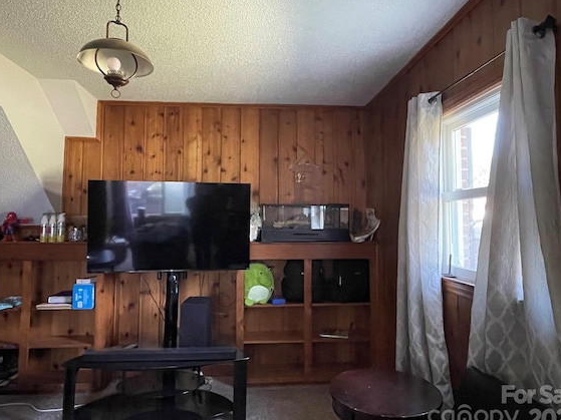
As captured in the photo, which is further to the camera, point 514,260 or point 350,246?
point 350,246

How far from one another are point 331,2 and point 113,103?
2.32 meters

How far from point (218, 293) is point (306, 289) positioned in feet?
2.63

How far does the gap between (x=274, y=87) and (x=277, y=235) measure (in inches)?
47.0

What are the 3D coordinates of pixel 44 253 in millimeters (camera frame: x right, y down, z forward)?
(-1828, 333, 2865)

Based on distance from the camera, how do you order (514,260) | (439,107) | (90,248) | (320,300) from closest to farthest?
(514,260) < (439,107) < (90,248) < (320,300)

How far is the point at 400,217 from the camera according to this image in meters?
2.33

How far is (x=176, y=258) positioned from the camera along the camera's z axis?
2.71 meters

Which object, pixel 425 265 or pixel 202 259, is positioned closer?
pixel 425 265

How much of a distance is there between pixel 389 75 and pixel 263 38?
109 cm

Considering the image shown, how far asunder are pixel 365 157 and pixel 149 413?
8.71ft

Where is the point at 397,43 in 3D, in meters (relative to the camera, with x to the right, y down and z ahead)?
(0.71, -1.00, 2.18)

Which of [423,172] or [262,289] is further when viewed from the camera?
[262,289]

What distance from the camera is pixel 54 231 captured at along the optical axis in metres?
3.00

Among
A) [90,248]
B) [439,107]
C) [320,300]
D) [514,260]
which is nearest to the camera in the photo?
[514,260]

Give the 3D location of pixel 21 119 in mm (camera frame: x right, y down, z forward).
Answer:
(-1907, -667, 2707)

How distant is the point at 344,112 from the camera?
11.3ft

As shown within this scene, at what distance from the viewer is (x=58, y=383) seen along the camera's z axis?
2.89 m

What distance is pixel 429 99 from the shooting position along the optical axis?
6.86 feet

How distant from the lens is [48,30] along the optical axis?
206cm

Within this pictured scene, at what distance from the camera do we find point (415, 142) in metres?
2.16

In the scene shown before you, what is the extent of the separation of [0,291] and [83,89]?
1824mm

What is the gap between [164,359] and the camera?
2373 mm
